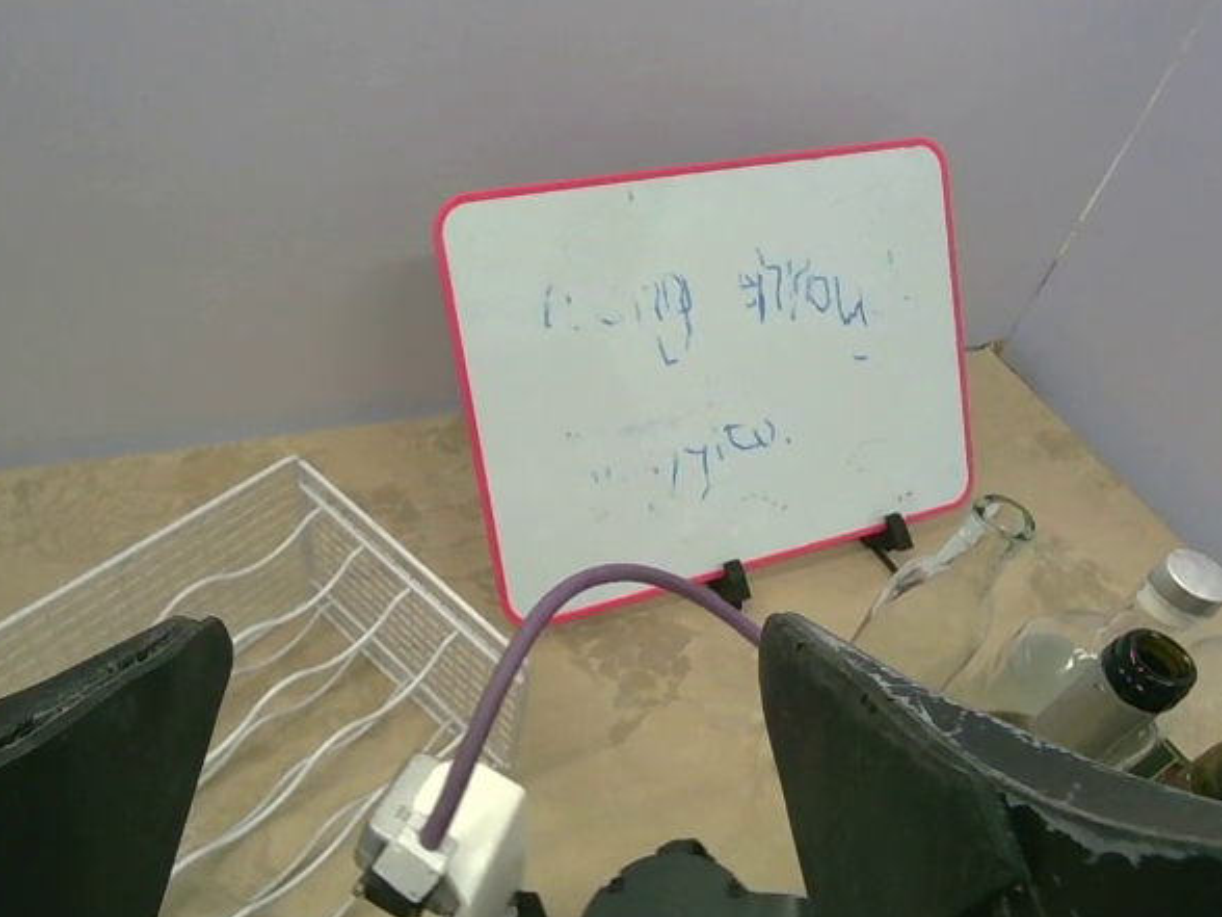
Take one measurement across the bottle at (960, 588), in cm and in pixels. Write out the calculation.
Actual size ≈ 4.2 cm
Edge pixels: (915, 561), (991, 607)
Size in pixels = √((991 − 915)² + (607 − 561)²) = 89 px
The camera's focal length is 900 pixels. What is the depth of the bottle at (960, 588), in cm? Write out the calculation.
Distance = focal length × actual size ÷ size in pixels = 900 × 4.2 ÷ 89 = 42.5 cm
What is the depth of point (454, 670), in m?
0.54
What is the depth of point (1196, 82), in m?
0.77
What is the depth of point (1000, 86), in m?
0.74
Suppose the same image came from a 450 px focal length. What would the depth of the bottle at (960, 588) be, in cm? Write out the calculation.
Distance = focal length × actual size ÷ size in pixels = 450 × 4.2 ÷ 89 = 21.2 cm
